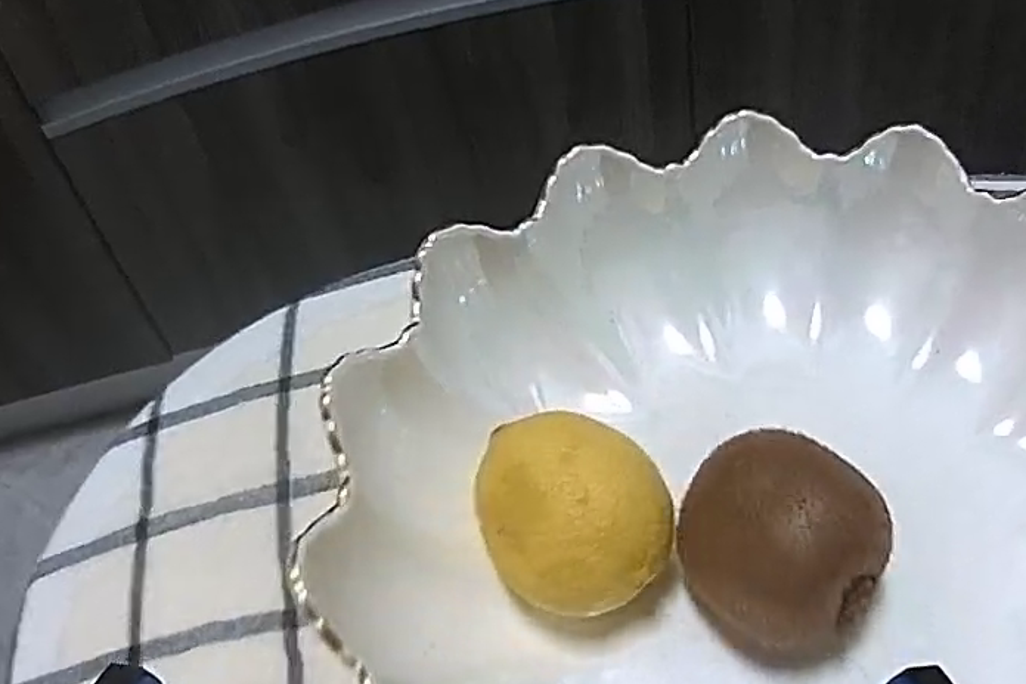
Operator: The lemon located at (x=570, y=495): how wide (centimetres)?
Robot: roughly 5.4 centimetres
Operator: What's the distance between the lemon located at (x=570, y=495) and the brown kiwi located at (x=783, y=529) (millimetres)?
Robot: Roughly 59 millimetres.
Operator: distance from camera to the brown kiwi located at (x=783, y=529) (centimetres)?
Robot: 23.4 centimetres or so.
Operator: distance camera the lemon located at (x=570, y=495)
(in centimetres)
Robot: It's about 25.2 centimetres away.
